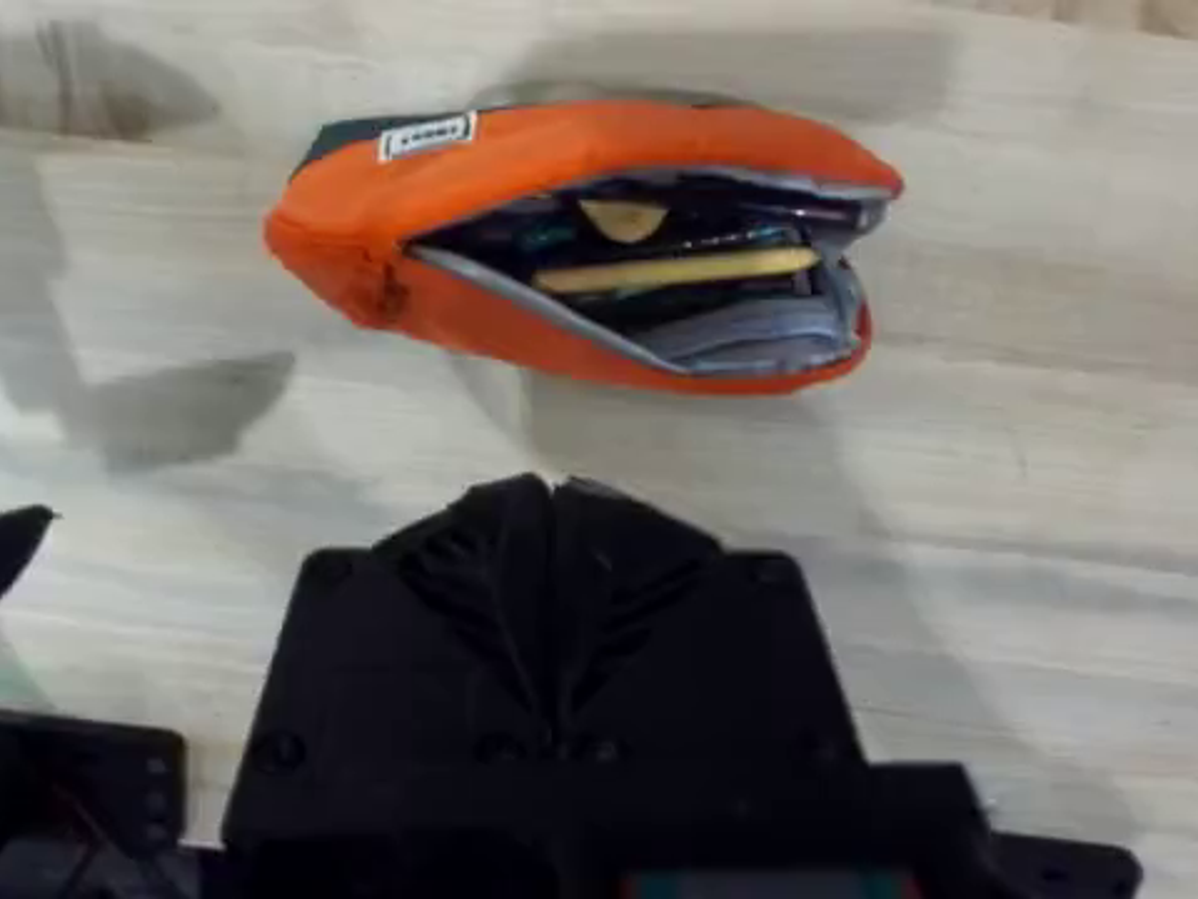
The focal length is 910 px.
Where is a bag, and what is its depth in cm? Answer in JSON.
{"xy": [590, 238], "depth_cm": 35.5}
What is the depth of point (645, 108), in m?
0.31
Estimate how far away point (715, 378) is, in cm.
31.6
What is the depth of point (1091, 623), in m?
0.44
